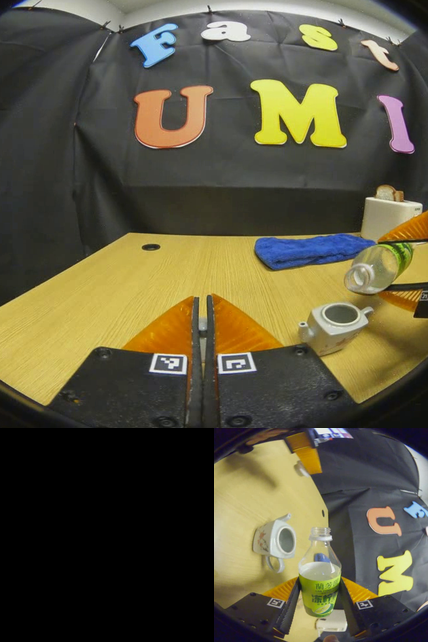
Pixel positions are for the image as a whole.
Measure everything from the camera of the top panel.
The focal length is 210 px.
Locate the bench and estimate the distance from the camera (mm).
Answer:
(96, 286), 311 mm

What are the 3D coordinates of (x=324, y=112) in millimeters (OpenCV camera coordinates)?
(389, -396, 572)

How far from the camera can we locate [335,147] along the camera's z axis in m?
0.59

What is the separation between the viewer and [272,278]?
377 millimetres

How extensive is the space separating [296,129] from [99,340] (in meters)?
0.76

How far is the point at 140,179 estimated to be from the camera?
26.16 inches

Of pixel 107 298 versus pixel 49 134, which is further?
pixel 49 134

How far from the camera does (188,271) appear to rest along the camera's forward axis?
1.344ft

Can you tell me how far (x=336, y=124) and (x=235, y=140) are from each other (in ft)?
1.23

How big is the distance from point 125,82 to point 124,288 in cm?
83.3

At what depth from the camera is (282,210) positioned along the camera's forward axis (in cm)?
64.1

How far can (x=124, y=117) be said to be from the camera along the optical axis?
64.4 cm

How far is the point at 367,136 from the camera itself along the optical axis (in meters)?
0.56

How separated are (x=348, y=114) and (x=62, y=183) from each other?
1.07 metres

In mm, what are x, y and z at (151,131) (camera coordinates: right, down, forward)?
(-214, -328, 652)

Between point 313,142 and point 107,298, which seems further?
point 313,142

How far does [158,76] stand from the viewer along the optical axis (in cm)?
63.2

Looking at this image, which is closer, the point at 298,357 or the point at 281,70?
the point at 298,357
